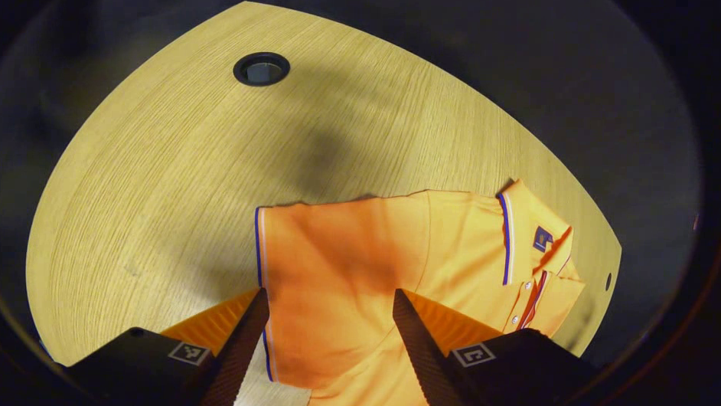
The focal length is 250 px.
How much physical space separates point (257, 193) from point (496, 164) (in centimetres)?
23.9

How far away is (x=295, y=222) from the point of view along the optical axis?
6.59 inches

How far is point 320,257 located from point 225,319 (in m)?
0.084

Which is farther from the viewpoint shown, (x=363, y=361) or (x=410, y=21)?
(x=410, y=21)

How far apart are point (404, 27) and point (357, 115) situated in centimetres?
17.1

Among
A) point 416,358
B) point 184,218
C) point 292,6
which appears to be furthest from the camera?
point 292,6

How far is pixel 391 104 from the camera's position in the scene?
0.701 ft

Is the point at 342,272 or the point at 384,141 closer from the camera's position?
the point at 342,272

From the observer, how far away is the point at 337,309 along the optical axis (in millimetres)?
162

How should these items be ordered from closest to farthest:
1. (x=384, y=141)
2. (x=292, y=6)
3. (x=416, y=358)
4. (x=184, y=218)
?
1. (x=416, y=358)
2. (x=184, y=218)
3. (x=384, y=141)
4. (x=292, y=6)

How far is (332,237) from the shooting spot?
0.174 metres

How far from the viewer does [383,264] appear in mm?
179

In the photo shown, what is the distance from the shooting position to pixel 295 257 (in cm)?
16.2

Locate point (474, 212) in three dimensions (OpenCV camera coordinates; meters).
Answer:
(0.109, 0.011, 0.215)

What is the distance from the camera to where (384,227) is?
0.185 metres

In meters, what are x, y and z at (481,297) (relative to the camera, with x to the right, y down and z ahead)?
(0.115, 0.101, 0.195)

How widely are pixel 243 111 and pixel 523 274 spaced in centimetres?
32.8

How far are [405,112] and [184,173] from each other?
20.0cm

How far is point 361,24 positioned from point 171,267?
0.366m

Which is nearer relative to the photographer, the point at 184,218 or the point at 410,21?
the point at 184,218

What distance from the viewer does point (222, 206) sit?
0.151 meters

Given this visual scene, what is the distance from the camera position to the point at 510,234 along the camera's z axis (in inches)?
8.70

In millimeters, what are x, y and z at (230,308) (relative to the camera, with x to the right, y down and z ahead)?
(-69, 67, 110)
